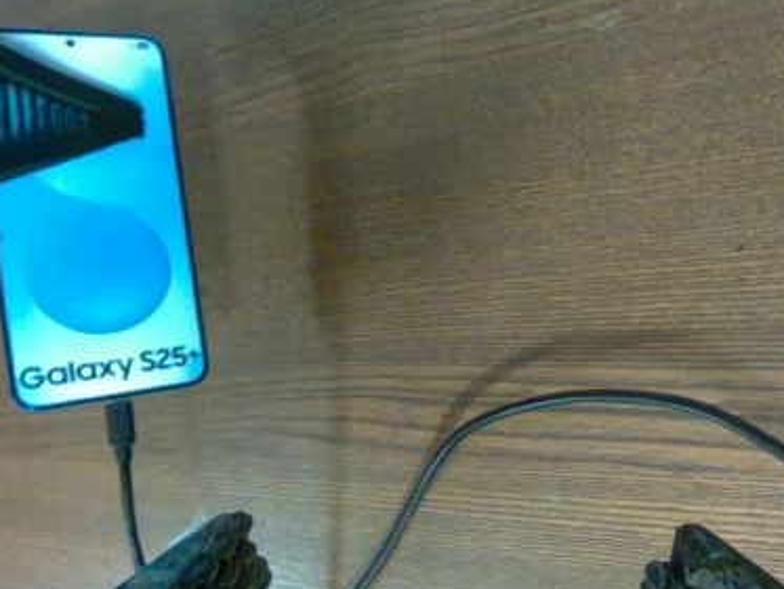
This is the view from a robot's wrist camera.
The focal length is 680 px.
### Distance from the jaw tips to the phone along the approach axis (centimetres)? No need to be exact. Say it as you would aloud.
Twenty centimetres.

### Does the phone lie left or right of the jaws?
Left.

